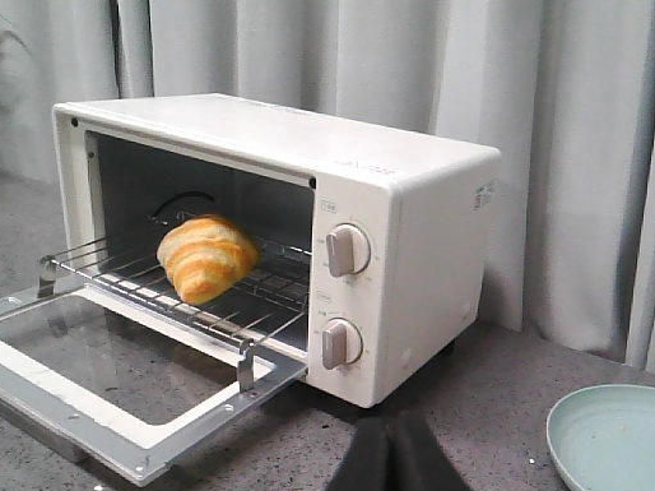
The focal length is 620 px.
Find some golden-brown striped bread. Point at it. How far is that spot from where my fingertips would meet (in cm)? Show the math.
Where the fingertips would meet: at (397, 462), depth ~ 11.7 cm
Golden-brown striped bread: at (205, 254), depth ~ 52.3 cm
Ahead = object depth - fingertip depth = 52.3 - 11.7 = 40.6 cm
Right of the fingertips ~ -15.8 cm
Down from the fingertips ~ -6.4 cm
Total distance = sqrt(ahead**2 + right**2 + down**2) = sqrt(40.6**2 + (-15.8)**2 + (-6.4)**2) = 44.0 cm
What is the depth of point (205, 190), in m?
0.72
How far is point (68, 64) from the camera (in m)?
0.94
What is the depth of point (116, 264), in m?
0.64
